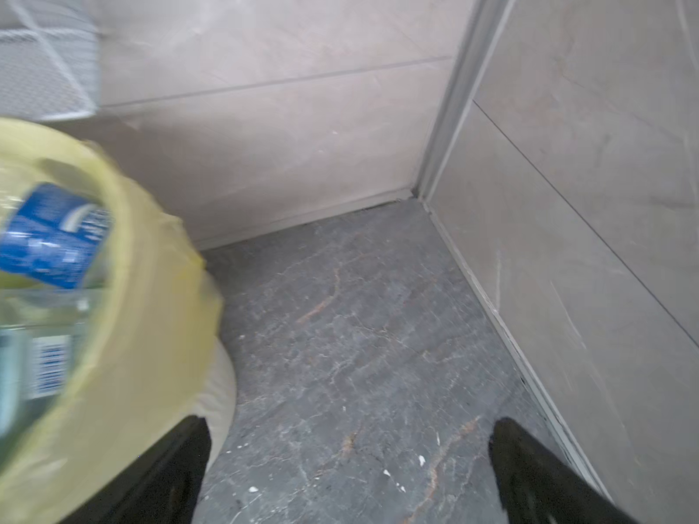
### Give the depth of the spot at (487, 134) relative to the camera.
The camera is 0.45 meters from the spot at (487, 134).

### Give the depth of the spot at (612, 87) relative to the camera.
The camera is 0.29 meters from the spot at (612, 87).

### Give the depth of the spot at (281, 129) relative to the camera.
The camera is 0.42 meters from the spot at (281, 129).

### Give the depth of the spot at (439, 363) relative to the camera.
The camera is 0.44 meters from the spot at (439, 363).

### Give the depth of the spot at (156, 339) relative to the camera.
The camera is 0.15 meters from the spot at (156, 339).

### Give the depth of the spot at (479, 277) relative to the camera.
The camera is 0.56 meters from the spot at (479, 277).

